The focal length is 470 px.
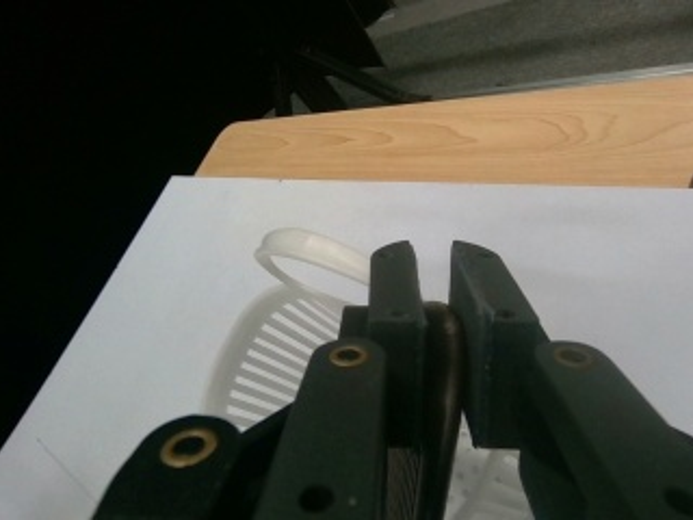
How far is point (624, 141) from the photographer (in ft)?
0.931

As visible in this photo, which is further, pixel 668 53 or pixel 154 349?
pixel 668 53

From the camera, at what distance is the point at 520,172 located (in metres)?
0.318

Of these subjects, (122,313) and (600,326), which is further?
(122,313)

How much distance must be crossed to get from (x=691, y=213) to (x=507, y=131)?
0.152 meters

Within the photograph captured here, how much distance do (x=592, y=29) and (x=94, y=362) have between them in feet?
4.319

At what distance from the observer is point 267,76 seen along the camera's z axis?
58.45 inches

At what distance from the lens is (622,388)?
0.061m

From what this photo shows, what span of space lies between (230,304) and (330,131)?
19.9cm

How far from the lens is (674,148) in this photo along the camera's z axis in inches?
10.33

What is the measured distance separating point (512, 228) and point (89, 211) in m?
1.138

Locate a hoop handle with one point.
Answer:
[304,252]

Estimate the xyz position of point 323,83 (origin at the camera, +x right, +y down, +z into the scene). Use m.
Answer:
(-0.069, -0.558, 1.497)

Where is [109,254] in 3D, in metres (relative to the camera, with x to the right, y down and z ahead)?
(-0.579, -0.013, 1.211)

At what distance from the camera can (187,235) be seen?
0.492 m

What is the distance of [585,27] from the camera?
117.7cm

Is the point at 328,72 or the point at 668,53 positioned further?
the point at 328,72

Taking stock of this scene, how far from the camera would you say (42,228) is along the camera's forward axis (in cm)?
109.8
